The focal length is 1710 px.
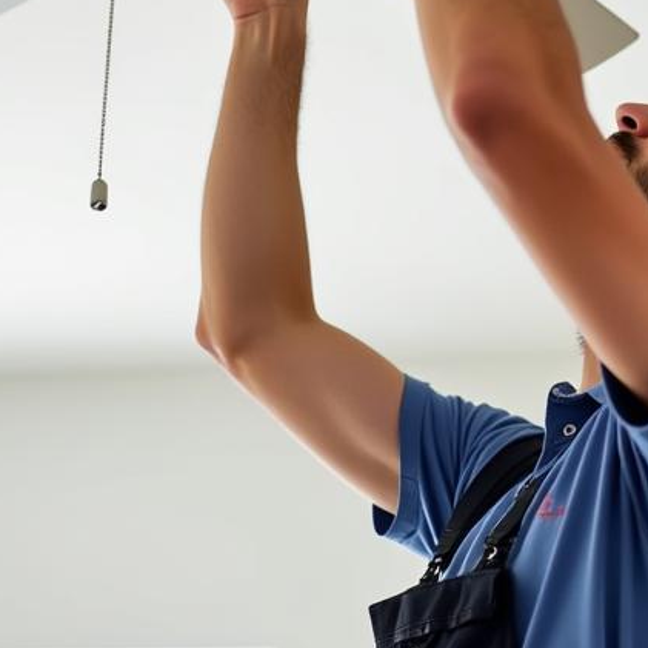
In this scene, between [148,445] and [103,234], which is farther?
[148,445]

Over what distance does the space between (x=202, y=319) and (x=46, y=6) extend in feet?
3.11

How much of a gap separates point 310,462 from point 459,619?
2560mm

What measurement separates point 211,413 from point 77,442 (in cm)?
30

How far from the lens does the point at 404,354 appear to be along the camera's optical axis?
3710mm

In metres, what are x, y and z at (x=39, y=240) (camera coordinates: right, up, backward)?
(-0.51, 0.15, -3.14)

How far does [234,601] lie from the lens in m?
3.67

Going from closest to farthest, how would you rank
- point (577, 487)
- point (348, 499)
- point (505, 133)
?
point (505, 133), point (577, 487), point (348, 499)

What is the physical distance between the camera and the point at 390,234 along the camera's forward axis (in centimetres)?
306

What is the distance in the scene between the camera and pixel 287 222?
148 cm

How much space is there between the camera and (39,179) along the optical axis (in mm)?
2876

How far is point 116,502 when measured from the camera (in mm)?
3799

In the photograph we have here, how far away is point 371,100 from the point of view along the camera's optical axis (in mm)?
2565

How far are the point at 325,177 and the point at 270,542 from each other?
3.64 feet

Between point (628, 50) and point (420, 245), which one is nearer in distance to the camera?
point (628, 50)

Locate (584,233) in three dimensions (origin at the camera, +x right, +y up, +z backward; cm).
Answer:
(14, 5, -93)

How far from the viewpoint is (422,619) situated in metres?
1.20

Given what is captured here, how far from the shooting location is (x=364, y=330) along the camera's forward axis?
3575 mm

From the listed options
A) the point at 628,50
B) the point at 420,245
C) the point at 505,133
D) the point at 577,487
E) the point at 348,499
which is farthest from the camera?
the point at 348,499

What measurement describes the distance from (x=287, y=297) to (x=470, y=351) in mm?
2228

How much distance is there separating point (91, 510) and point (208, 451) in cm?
28

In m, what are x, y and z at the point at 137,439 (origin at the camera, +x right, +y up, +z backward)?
(-0.40, -0.25, -3.83)

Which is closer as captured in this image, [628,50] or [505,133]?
[505,133]
